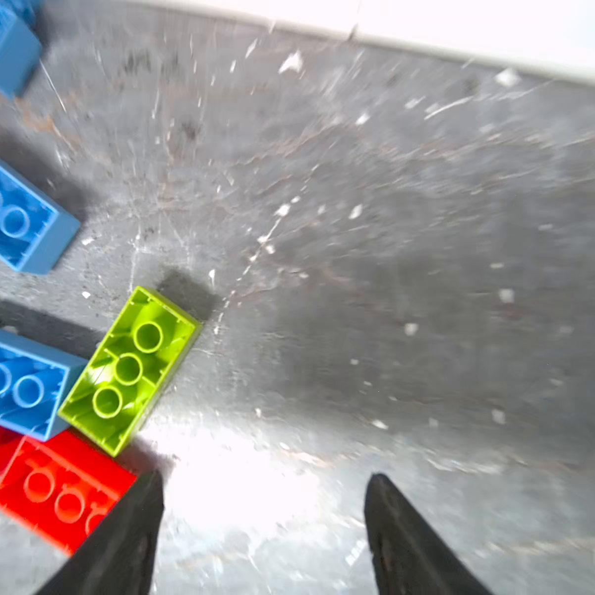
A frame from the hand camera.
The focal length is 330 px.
Would choosing the blue brick near 9,215 be an error if the request was for whichever of the blue brick near 9,215 and the green brick near 148,341 is further right in the image?
Answer:
Yes.
If someone at the camera is told to take the leftmost of the two, which do they pick, the green brick near 148,341 or the blue brick near 9,215?
Answer:
The blue brick.
